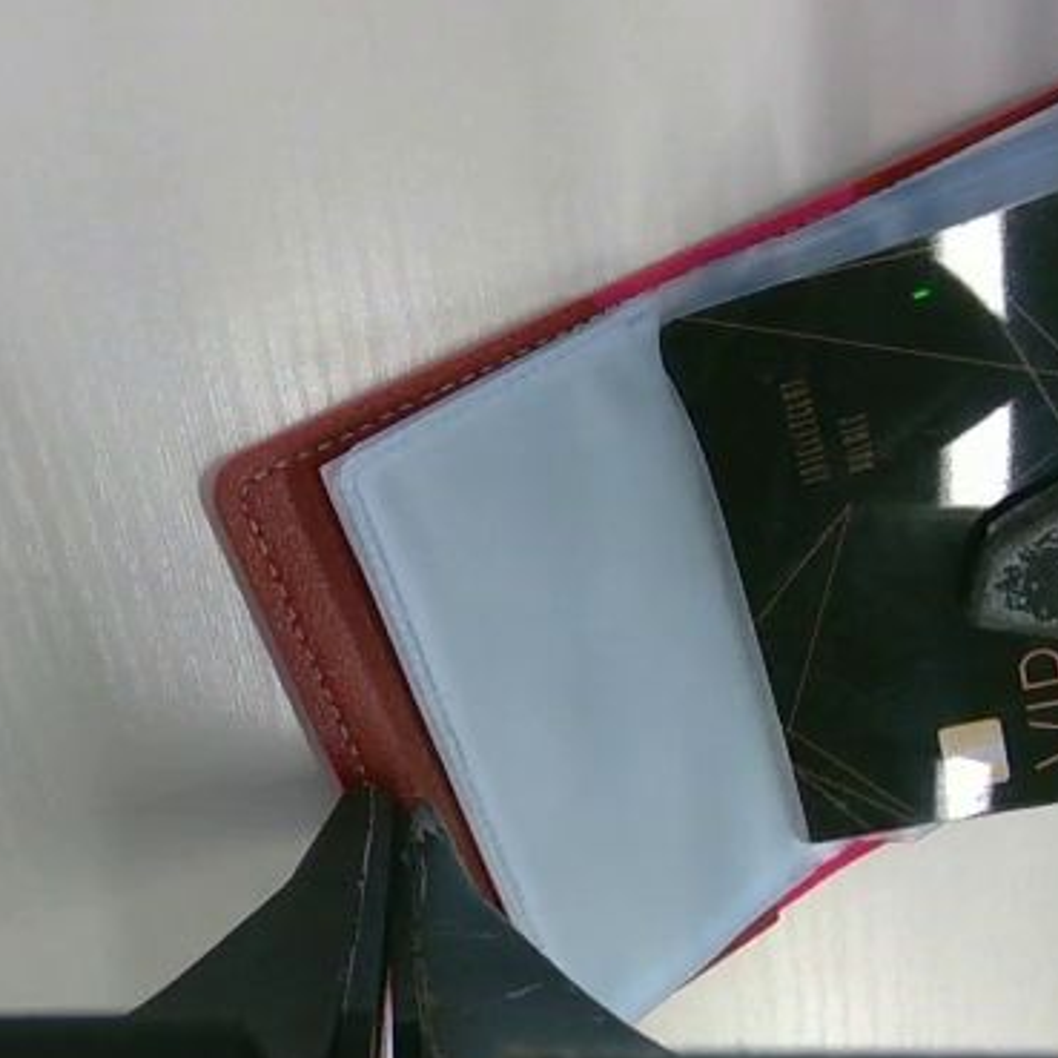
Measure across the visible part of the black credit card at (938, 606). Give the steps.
Physical size ~ 8.2 cm
Opposite edges: (880, 252), (973, 812)
Size in the image = sqrt((973 - 880)**2 + (812 - 252)**2) = 568 px
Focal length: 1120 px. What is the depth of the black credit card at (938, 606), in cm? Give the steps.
Distance = focal length * physical size / size in the image = 1120 * 8.2 / 568 = 16.2 cm
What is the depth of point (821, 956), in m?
0.194
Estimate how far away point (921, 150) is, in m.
0.165
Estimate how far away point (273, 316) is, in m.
0.134
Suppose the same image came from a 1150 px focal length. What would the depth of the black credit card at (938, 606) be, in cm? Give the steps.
Distance = focal length * physical size / size in the image = 1150 * 8.2 / 568 = 16.6 cm
